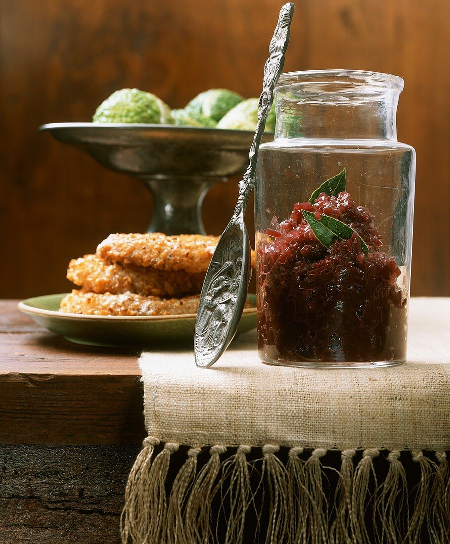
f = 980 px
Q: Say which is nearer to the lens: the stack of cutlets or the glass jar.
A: glass jar
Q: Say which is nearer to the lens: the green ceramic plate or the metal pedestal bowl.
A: green ceramic plate
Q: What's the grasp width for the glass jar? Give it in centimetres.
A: 9.1
